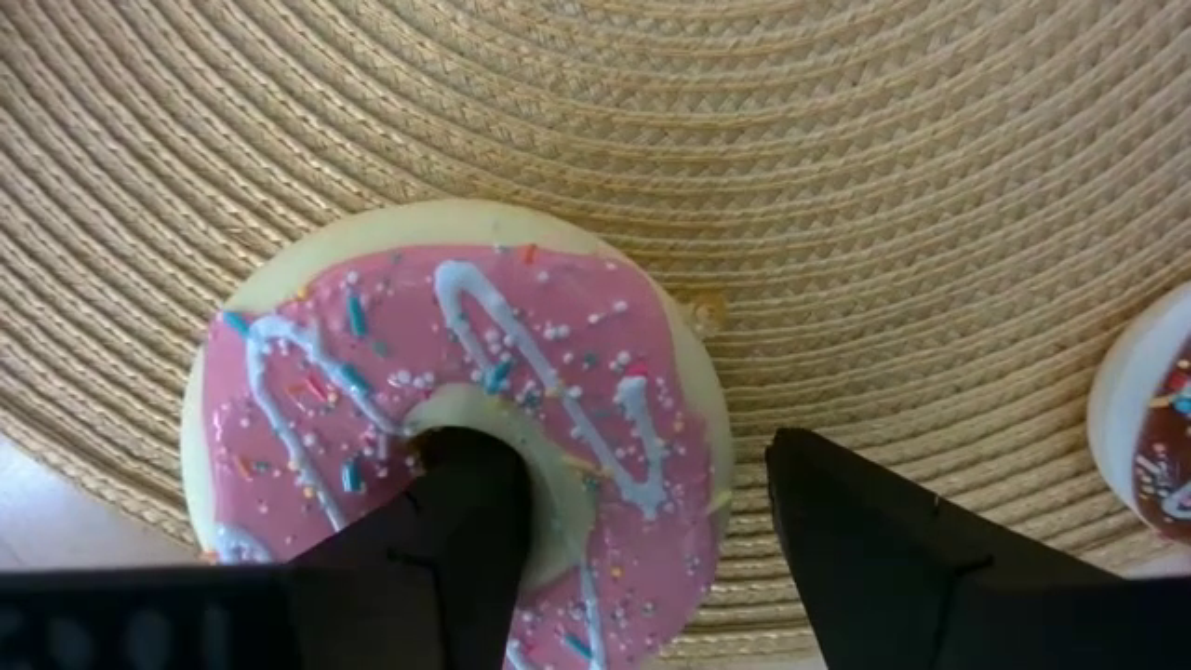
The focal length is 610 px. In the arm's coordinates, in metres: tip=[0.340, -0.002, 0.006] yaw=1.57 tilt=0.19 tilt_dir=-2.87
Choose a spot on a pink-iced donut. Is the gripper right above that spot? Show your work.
Pink-iced donut: at (449, 313)
Where the gripper would land: (656, 445)
Error right in the picture ≈ -0.026 m
Error up in the picture ≈ 0.028 m
Picture right, in the arm's axes = (cos(yaw), sin(yaw)) = (cos(1.57), sin(1.57)) = (0.001, 1.000)
Picture up, in the arm's axes = (-sin(yaw), cos(yaw)) = (-1.000, 0.001)
Move = error right × picture right + error up × picture up = -0.026 × (0.001, 1.000) + 0.028 × (-1.000, 0.001) = (-0.028, -0.026) m
Goal = tip + move = (0.340, -0.002) + (-0.028, -0.026) = (0.312, -0.028) m
Distance to move = √((-0.028)² + (-0.026)²) = 0.038 m
Lined up (within 0.02 m)? 0.038 ≥ 0.02, so no
